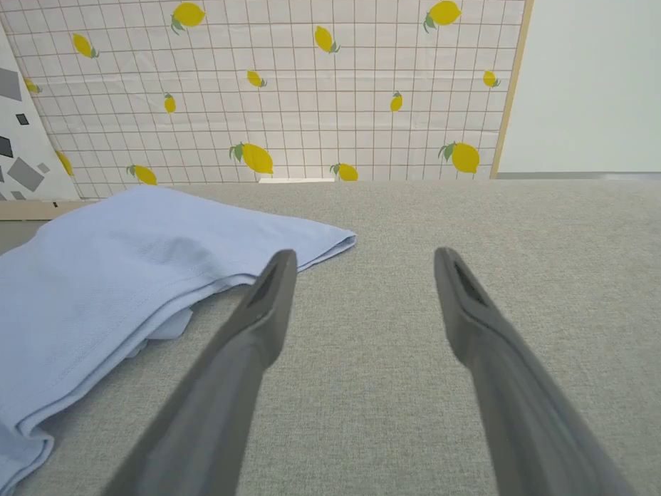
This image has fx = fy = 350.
point (184, 272) depth (from camera)	0.270m
more distant of the garment at (89, 304) / point (315, 162)	Point (315, 162)
farther one between point (36, 202) and point (283, 482)	Point (36, 202)
point (509, 133) depth	1.068m
point (303, 364) depth from viewpoint	0.246m
the garment at (89, 304) / point (303, 364) distance	0.148m
point (303, 120) depth estimate	0.913m
